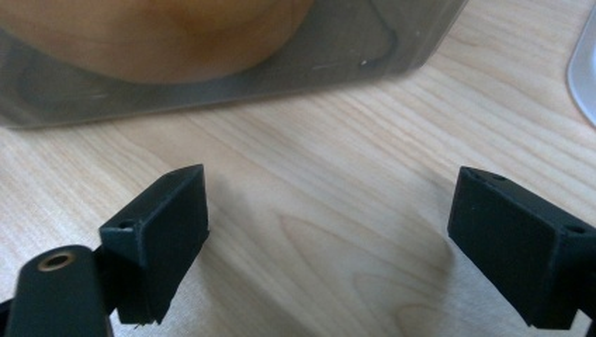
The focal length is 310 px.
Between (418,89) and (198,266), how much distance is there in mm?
115

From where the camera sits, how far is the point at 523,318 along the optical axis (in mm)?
65

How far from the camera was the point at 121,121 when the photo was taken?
4.90 inches

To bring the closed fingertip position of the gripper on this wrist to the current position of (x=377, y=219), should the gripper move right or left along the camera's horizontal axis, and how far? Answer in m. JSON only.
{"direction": "right", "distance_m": 0.019}

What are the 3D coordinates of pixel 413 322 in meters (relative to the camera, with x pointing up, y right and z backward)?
(-0.046, 0.035, -0.091)

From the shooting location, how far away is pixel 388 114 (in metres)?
0.129

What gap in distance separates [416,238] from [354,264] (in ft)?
0.077

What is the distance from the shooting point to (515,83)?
5.45 inches

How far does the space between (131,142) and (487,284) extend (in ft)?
0.447

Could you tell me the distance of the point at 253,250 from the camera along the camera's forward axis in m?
0.100

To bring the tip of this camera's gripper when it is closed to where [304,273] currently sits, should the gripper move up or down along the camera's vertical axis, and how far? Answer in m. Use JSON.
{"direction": "down", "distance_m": 0.027}

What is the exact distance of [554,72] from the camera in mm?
142

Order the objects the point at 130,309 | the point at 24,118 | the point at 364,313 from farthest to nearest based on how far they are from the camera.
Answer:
1. the point at 24,118
2. the point at 364,313
3. the point at 130,309

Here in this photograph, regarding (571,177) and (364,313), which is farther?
(571,177)

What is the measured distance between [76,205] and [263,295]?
0.074m

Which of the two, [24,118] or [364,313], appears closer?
[364,313]

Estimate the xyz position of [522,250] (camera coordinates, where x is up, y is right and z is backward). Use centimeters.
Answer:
(-1.8, 4.8, -6.5)

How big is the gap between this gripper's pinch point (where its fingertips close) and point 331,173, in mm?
6

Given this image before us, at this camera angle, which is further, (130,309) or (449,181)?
(449,181)

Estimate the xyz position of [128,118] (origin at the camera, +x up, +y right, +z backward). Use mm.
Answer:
(20, -70, -125)

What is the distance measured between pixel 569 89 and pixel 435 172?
8.2cm

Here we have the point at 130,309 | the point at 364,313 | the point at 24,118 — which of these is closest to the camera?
the point at 130,309

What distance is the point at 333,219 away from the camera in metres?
0.106

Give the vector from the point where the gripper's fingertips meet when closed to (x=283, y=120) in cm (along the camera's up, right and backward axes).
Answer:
(2.6, -1.5, -1.4)

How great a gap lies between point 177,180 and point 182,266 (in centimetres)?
2.1

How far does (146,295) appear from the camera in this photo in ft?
0.200

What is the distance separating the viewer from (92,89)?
0.106 metres
